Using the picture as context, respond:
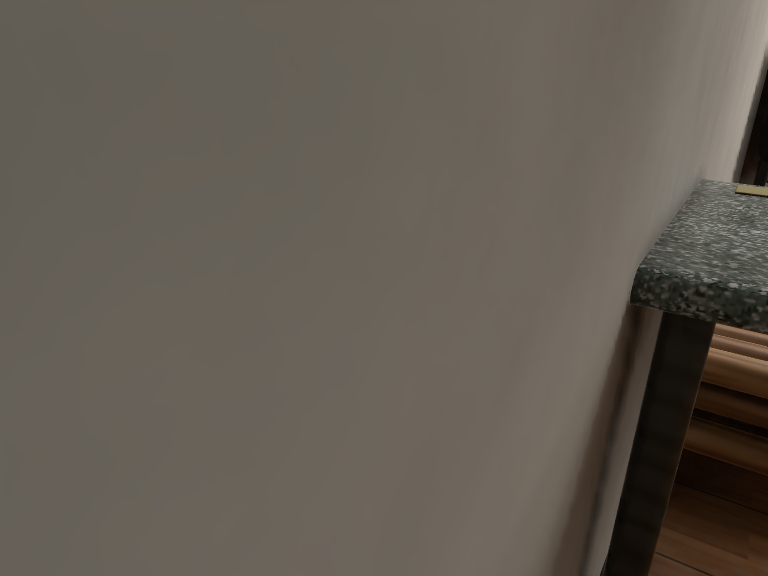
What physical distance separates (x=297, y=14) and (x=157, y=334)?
0.06 metres

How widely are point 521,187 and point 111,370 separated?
0.562ft

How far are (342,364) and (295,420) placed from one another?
18 millimetres

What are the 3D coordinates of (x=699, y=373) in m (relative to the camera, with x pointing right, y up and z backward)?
(0.325, -0.088, -0.601)

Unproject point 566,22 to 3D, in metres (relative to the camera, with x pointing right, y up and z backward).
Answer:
(0.069, 0.101, -0.222)

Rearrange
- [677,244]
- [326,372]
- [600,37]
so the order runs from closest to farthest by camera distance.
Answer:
[326,372] < [600,37] < [677,244]

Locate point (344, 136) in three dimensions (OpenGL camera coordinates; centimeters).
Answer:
(-0.8, 3.1, -12.0)

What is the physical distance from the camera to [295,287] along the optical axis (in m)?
0.12

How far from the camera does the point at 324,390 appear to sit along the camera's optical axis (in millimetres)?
136

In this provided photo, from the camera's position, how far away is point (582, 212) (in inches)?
12.36

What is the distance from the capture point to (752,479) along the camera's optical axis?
146.8cm

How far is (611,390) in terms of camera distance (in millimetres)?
598

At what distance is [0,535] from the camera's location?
0.252ft

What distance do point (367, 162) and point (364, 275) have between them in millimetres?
27

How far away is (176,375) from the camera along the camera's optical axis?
3.79 inches

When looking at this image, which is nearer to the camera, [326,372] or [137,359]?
[137,359]

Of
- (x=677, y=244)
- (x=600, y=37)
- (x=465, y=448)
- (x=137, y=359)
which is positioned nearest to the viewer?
(x=137, y=359)

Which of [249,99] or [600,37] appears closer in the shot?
[249,99]

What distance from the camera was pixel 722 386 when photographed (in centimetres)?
127.0

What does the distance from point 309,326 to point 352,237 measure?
22 mm

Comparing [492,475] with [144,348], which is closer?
[144,348]

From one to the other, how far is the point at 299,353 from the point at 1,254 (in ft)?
0.21

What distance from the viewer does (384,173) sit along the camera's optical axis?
0.14 metres
